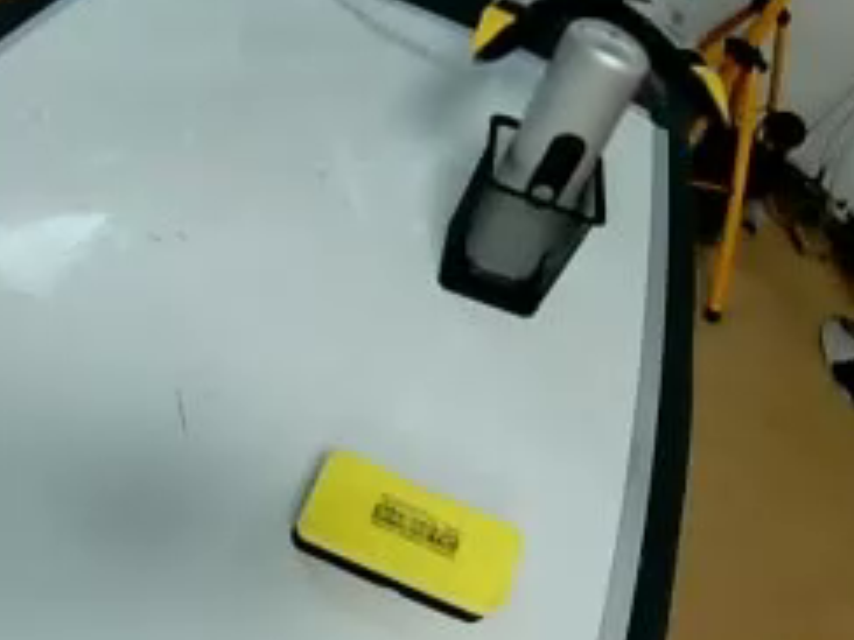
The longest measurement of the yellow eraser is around 10.9cm.
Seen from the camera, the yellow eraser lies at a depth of 35.0cm.
